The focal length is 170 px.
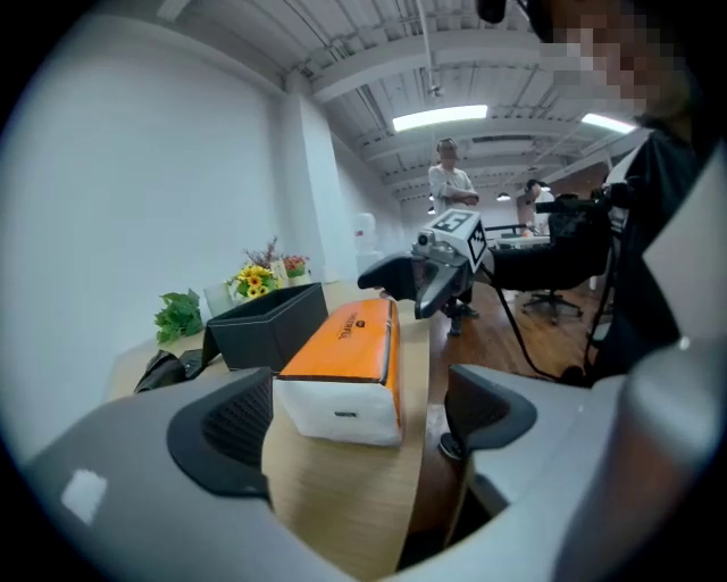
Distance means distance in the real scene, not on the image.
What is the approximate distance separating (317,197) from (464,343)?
175.2 cm

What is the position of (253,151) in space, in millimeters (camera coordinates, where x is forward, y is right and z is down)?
(953, -822, -1021)

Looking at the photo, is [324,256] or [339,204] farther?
[339,204]

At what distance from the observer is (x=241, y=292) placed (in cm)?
48.2

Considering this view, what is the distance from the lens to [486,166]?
325.7cm

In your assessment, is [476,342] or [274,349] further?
[476,342]

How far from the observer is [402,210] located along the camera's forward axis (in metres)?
5.00

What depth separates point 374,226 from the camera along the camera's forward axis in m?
1.96

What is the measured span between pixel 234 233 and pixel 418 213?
5.11 metres

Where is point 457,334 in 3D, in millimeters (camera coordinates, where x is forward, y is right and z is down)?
(1484, 897, 454)

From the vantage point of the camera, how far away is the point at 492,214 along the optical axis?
4.28 metres

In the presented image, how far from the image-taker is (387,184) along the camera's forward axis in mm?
4474

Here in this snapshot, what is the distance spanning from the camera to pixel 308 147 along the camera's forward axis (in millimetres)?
1173

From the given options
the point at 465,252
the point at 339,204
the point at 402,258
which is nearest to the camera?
the point at 465,252

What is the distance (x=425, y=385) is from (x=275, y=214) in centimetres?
143.6

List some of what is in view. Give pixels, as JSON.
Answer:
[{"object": "box", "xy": [347, 352]}]

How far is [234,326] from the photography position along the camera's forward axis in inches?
7.78

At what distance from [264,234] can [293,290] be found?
38.41 inches
